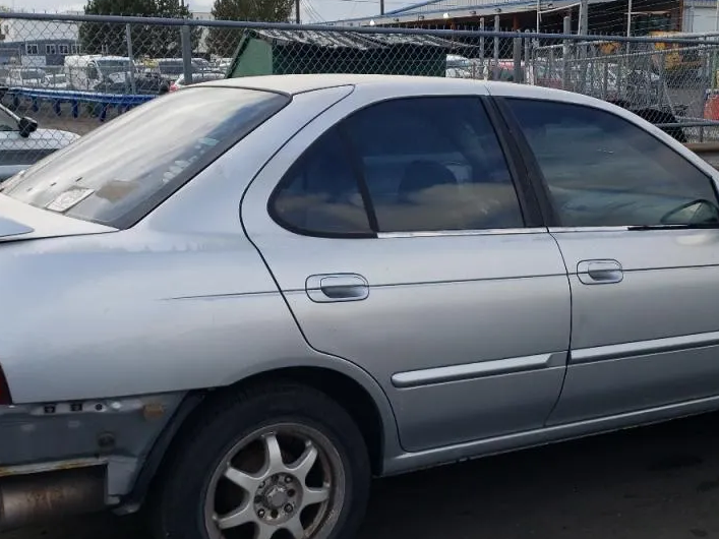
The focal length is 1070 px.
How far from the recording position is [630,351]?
4115 millimetres

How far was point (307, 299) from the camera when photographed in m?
3.38

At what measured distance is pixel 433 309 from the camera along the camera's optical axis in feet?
11.8

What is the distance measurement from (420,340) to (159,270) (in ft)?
3.02

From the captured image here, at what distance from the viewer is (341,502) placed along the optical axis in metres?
3.57

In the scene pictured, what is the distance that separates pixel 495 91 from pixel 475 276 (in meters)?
0.82

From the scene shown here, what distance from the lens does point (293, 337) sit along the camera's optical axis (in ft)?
10.9

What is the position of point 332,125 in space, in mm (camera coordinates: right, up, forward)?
(-92, 485, 3677)

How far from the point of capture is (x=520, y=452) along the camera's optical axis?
4.96m

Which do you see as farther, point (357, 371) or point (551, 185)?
point (551, 185)

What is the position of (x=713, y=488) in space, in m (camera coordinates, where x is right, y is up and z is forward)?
(1.53, -0.95, 4.52)

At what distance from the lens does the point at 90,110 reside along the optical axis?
9.38m

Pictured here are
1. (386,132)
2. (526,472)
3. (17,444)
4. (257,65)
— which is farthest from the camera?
(257,65)

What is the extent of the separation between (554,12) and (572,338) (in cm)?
2811

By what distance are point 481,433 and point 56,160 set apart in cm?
196

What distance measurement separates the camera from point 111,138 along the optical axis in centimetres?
416

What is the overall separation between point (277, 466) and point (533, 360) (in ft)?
3.46

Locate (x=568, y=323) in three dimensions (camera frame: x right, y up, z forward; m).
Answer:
(0.77, -0.20, 3.92)

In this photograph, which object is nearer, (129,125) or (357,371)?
(357,371)

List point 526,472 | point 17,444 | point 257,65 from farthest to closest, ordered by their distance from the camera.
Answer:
point 257,65
point 526,472
point 17,444

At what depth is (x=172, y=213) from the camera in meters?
3.35

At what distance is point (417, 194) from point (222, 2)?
46235mm
